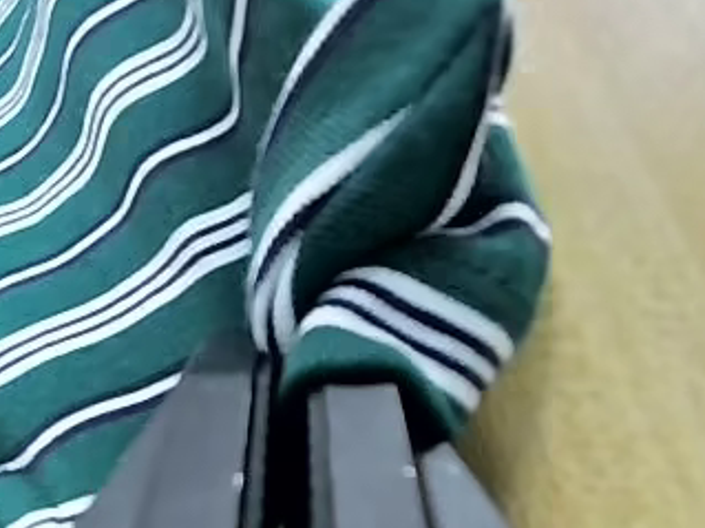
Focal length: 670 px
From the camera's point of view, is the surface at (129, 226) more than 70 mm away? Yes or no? Yes
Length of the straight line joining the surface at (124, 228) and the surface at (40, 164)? The direct distance between the surface at (124, 228) and the surface at (40, 164) works out to 35 mm.
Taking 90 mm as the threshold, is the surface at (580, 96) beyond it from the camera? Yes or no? Yes
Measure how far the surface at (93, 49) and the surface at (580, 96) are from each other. The surface at (580, 96) lies at a distance from the surface at (93, 49) of about 102 mm.
